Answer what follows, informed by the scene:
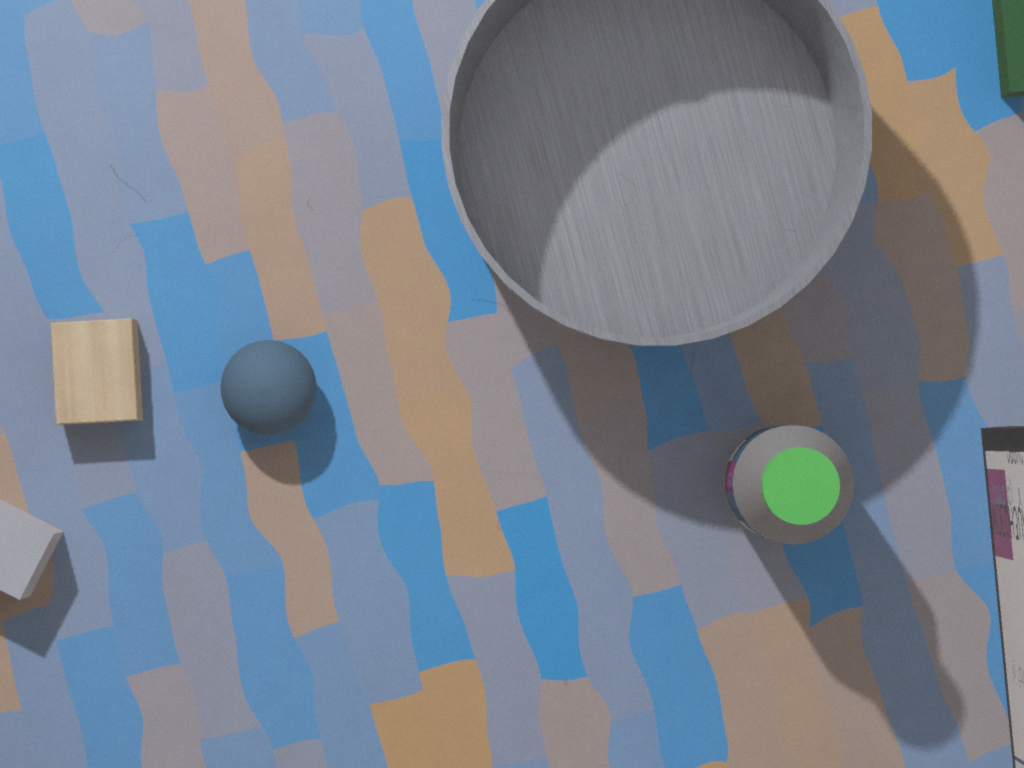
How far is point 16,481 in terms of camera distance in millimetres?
1429

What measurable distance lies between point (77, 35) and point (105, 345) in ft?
0.440

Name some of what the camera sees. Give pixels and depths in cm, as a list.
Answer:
- bottle [788,483]: 131.9 cm
- block [96,371]: 140.7 cm

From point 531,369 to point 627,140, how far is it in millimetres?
104

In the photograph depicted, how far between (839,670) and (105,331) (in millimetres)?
338

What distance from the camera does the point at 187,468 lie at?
142.9 centimetres

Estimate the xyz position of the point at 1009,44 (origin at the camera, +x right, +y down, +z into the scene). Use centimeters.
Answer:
(20.6, -14.1, 140.6)

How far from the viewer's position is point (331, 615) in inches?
56.22

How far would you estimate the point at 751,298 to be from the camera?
4.678 ft

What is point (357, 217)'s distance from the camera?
1.431m

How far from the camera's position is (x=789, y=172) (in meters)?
1.427

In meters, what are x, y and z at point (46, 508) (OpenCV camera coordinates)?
(-0.196, 0.052, 1.429)

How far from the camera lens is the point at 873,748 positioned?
1427 millimetres

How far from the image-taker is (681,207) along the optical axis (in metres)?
1.427

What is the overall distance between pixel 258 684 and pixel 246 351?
143 millimetres
